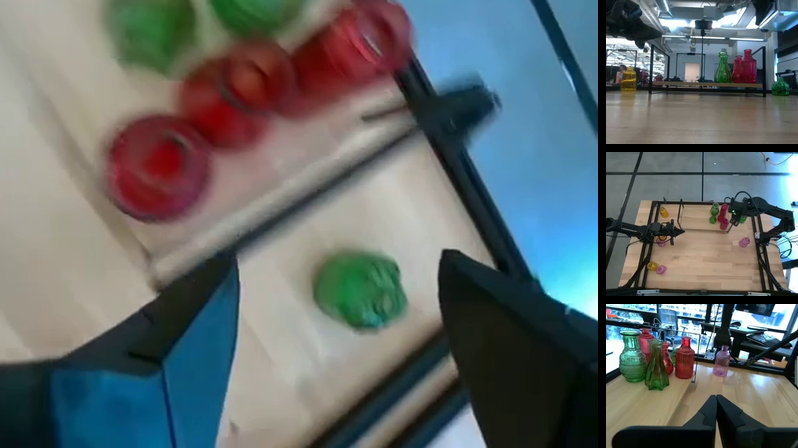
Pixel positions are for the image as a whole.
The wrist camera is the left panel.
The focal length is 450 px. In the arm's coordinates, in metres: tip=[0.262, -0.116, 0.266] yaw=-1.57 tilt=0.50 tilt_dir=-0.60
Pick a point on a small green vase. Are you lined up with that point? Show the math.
Small green vase: at (358, 290)
Spot straight below the gripper: (208, 235)
Error right in the image ≈ 0.116 m
Error up in the image ≈ -0.043 m
Image right, in the arm's axes = (cos(yaw), sin(yaw)) = (cos(-1.57), sin(-1.57)) = (0.001, -1.000)
Image up, in the arm's axes = (-sin(yaw), cos(yaw)) = (1.000, 0.001)
Move = error right · image right + error up · image up = 0.116 · (0.001, -1.000) + (-0.043) · (1.000, 0.001) = (-0.043, -0.116) m
Target = tip + move = (0.262, -0.116) + (-0.043, -0.116) = (0.219, -0.232) m
Length of the move = √((-0.043)² + (-0.116)²) = 0.124 m
Lined up (within 0.02 m)? 0.124 ≥ 0.02, so no
